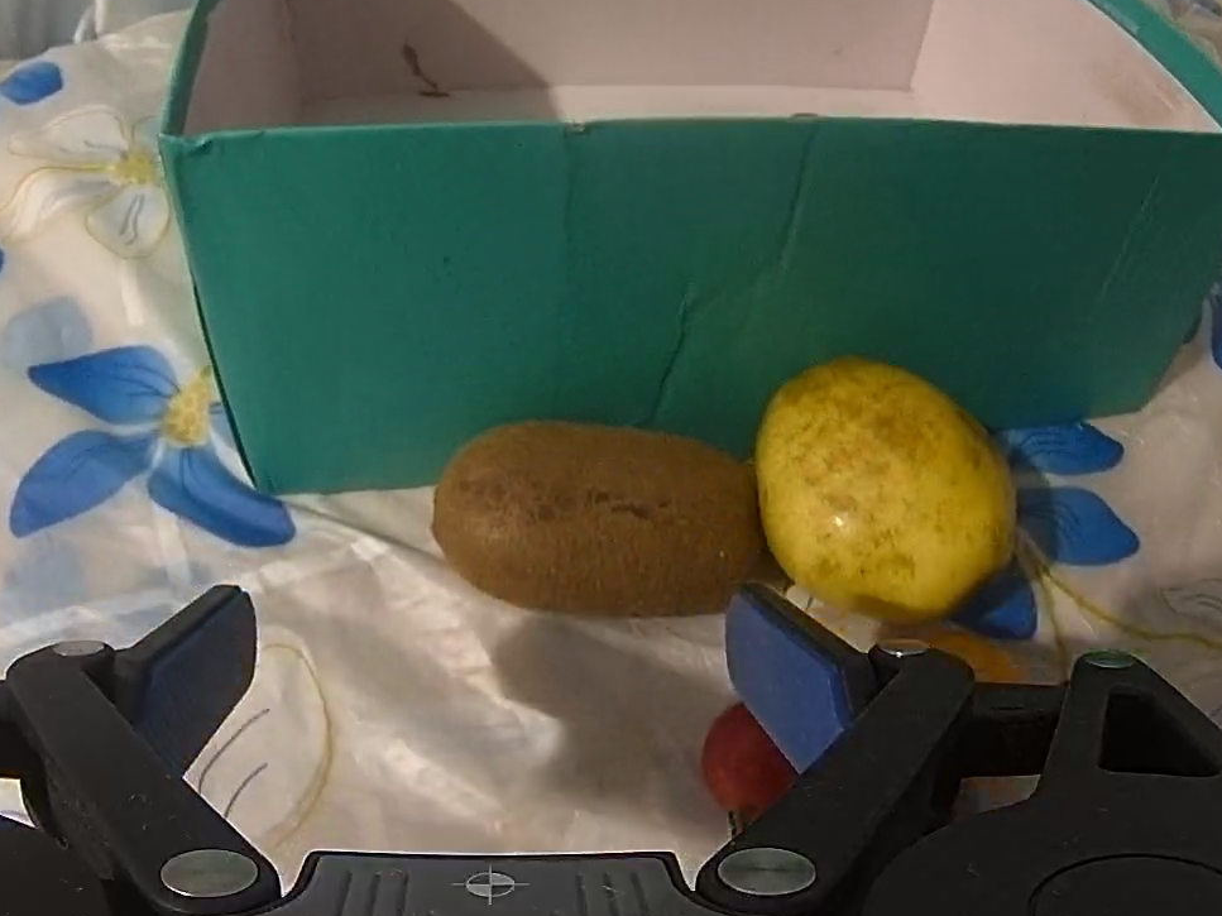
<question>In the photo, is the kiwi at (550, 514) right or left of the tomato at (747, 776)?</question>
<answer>left</answer>
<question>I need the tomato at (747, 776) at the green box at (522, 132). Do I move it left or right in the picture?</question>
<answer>left</answer>
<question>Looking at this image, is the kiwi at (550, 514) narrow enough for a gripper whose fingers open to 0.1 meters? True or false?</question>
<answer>True</answer>
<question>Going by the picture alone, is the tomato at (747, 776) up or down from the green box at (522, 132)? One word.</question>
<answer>down</answer>
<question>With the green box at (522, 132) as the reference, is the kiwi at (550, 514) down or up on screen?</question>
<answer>down</answer>
